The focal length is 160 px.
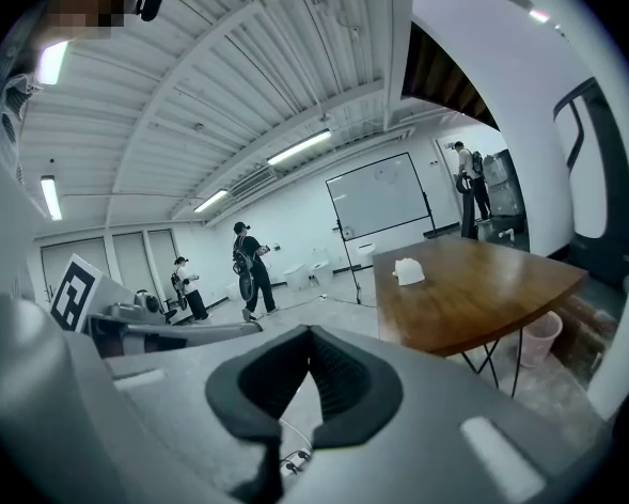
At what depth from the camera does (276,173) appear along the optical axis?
346.7 centimetres

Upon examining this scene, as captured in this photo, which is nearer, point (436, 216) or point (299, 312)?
point (299, 312)

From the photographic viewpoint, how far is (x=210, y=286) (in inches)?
171.10

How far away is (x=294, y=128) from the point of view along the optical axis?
6.842 feet

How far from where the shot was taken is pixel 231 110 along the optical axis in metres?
1.553

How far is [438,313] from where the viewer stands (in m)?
0.330

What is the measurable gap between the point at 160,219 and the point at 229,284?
2.866m

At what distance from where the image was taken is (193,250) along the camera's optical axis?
4.083 metres

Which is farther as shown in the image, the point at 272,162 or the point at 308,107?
the point at 272,162

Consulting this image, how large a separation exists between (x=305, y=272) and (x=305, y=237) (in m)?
0.872

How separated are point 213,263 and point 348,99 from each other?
17.587 feet

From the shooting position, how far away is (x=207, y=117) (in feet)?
4.890

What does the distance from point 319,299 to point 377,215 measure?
1.651m

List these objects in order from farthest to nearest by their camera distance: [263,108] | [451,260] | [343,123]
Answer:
[343,123]
[263,108]
[451,260]

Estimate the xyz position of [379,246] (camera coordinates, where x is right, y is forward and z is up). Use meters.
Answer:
(1.466, 3.492, 0.126)

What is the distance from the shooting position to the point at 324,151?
3.394m

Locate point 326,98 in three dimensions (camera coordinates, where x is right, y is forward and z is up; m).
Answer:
(0.189, 1.823, 2.268)

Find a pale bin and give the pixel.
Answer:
(544, 337)
